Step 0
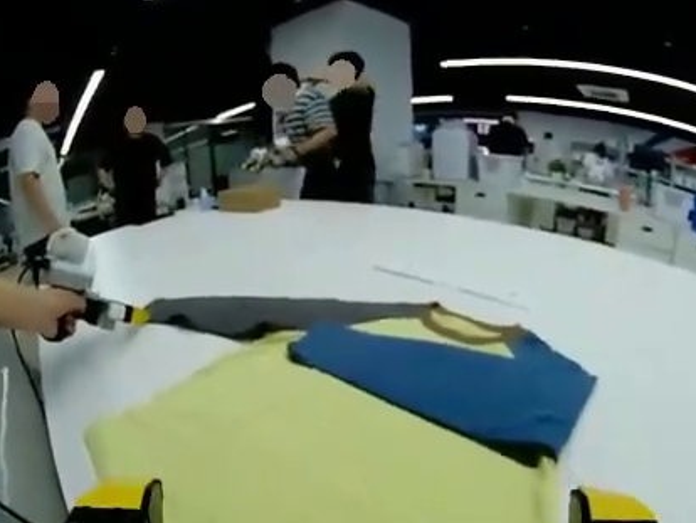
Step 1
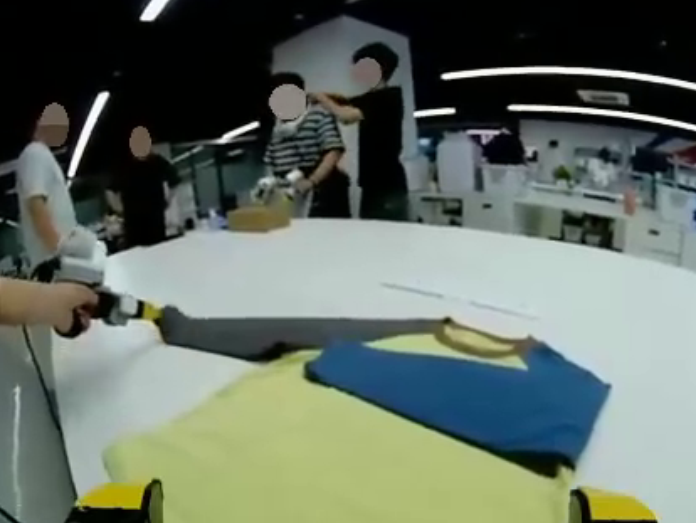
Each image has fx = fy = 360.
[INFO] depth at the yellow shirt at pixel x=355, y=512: 7.7 inches
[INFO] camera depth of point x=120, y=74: 120.6 inches
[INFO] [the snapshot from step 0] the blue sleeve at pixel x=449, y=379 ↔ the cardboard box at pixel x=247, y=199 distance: 49.8 inches
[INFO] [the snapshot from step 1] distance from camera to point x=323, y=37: 110.7 inches
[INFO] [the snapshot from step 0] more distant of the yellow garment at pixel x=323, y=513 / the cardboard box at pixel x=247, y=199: The cardboard box
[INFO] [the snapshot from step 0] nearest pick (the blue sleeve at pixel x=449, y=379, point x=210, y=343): The blue sleeve at pixel x=449, y=379
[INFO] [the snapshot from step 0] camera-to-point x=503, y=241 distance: 33.0 inches
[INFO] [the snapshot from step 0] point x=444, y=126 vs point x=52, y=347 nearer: Point x=52, y=347
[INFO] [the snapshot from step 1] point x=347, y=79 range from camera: 109.5 inches
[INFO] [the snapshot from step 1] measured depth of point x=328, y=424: 11.5 inches
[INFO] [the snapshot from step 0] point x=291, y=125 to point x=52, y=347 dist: 63.8 inches
